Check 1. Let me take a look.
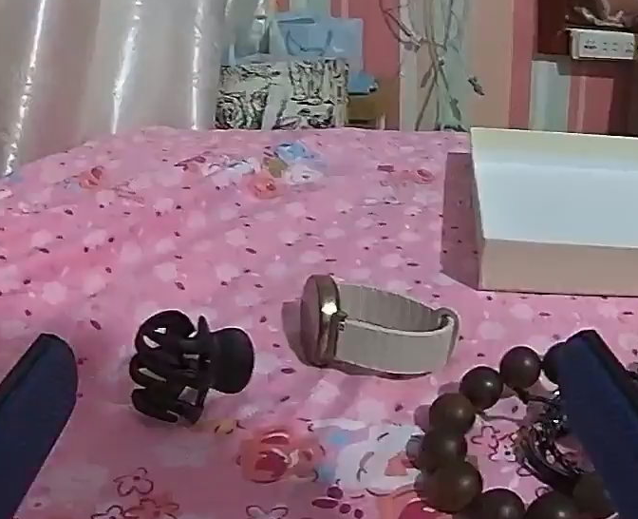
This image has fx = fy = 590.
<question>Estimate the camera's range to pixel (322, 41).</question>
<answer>44.4 in</answer>
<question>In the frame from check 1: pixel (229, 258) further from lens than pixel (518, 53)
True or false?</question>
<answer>False</answer>
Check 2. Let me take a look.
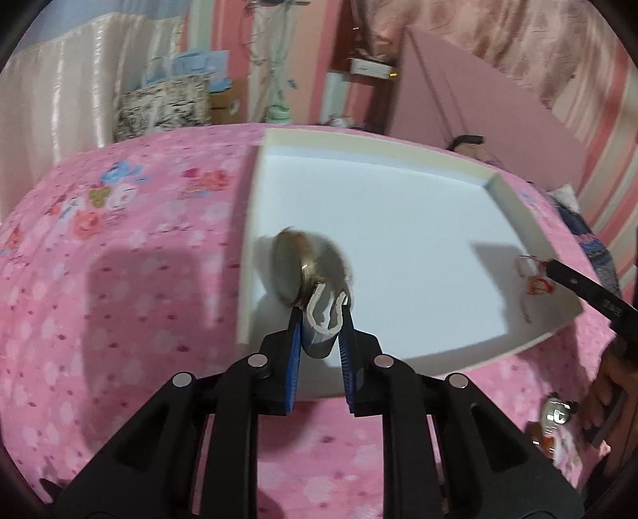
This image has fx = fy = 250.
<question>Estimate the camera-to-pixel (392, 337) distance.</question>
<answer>5.6 in</answer>
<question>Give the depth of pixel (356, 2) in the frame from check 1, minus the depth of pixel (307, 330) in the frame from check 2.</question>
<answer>41.8 in</answer>
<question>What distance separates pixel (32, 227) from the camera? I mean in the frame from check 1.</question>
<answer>15.5 in</answer>
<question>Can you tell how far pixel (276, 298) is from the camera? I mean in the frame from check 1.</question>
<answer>13.1 in</answer>
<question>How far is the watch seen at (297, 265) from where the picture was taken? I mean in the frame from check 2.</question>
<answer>4.6 in</answer>
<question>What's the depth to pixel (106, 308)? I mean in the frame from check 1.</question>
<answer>12.2 in</answer>
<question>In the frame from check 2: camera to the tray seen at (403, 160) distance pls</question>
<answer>10.5 in</answer>
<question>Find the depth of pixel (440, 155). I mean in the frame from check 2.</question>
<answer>10.4 in</answer>
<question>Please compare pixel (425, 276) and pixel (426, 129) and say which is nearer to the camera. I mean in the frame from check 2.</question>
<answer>Pixel (425, 276)</answer>
